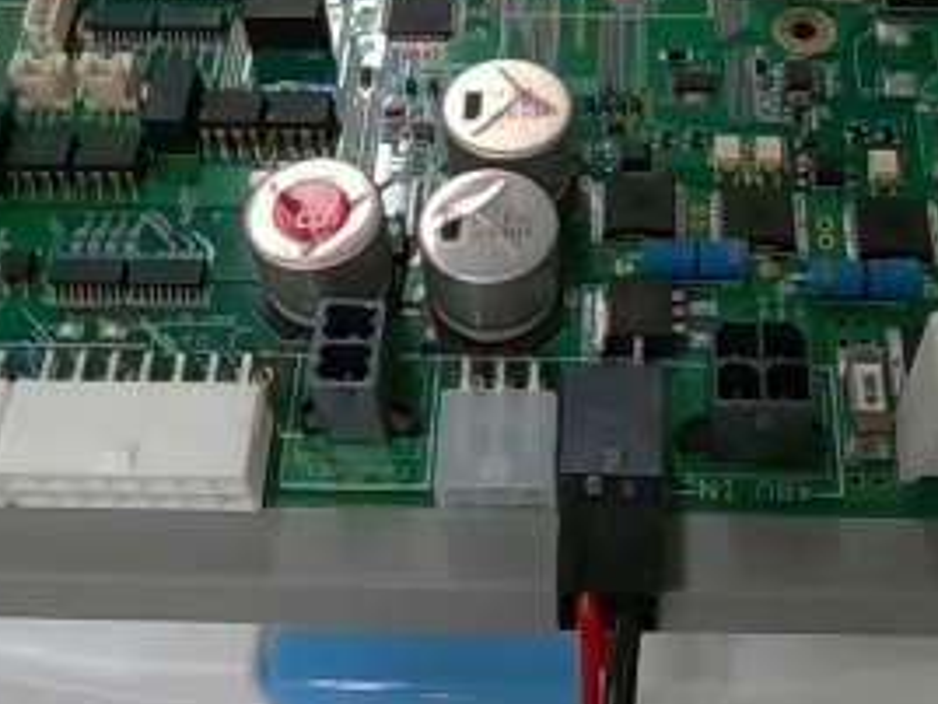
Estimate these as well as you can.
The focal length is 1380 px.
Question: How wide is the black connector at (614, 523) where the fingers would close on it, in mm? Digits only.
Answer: 12

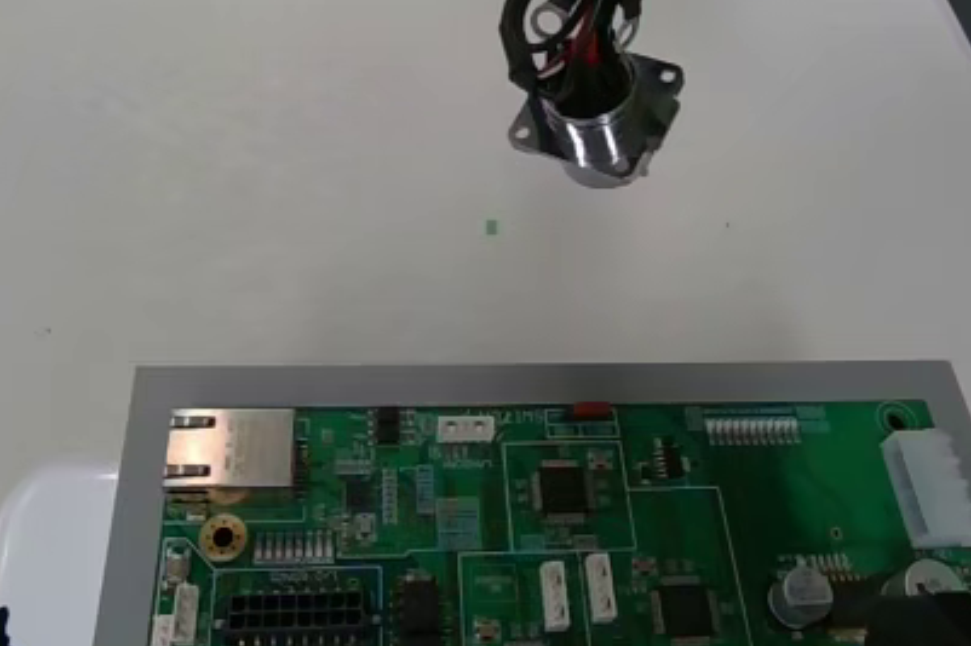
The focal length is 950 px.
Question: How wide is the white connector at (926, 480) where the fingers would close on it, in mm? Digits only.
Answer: 14

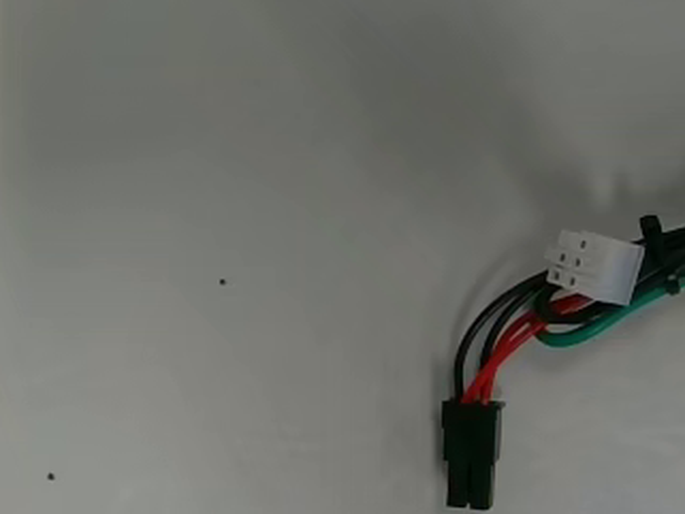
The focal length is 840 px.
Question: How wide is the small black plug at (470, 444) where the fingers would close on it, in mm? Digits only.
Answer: 13

